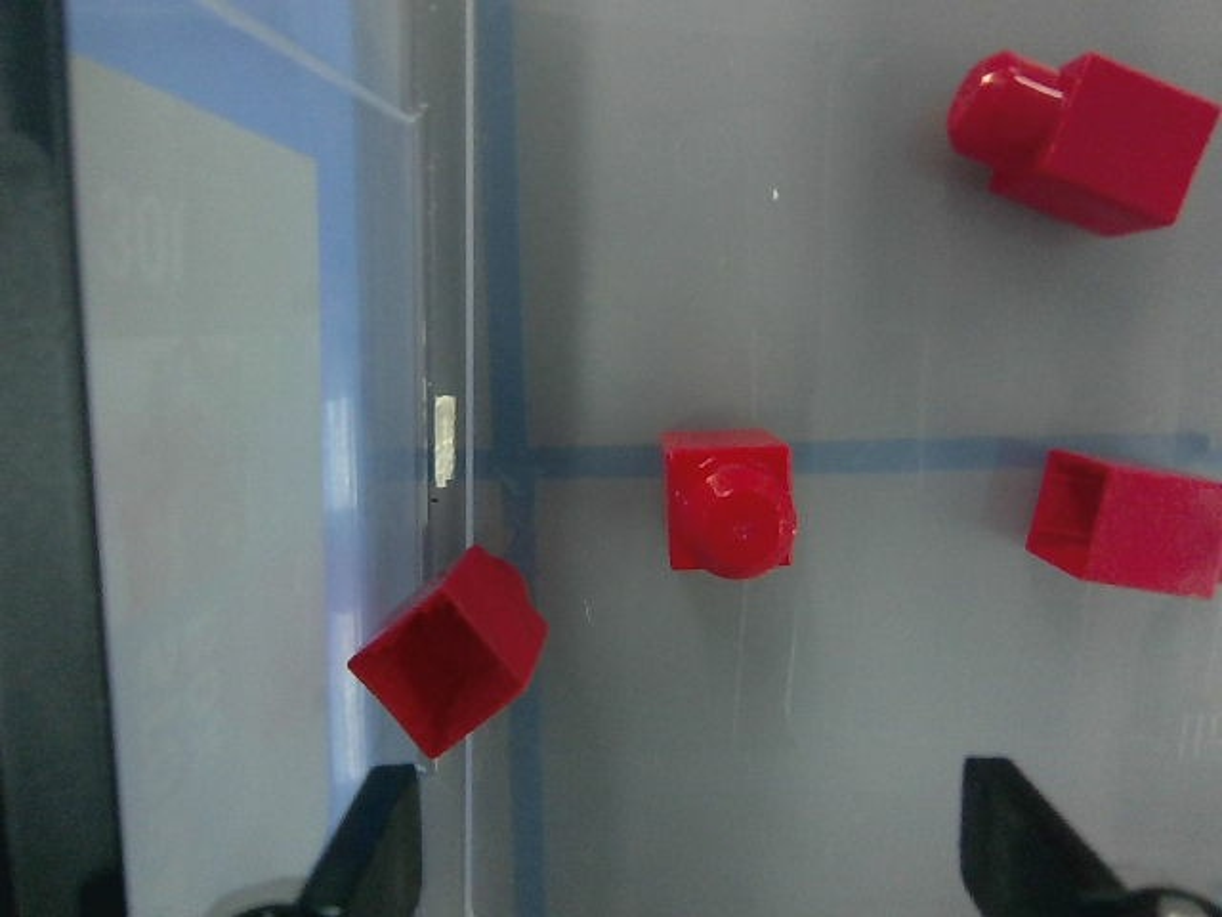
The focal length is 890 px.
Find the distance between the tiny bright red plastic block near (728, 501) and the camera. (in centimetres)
approximately 20.8 centimetres
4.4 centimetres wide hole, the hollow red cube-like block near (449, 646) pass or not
yes
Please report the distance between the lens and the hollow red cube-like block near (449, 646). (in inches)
approximately 8.4 inches
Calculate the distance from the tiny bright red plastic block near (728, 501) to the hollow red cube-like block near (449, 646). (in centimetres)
approximately 7.5 centimetres
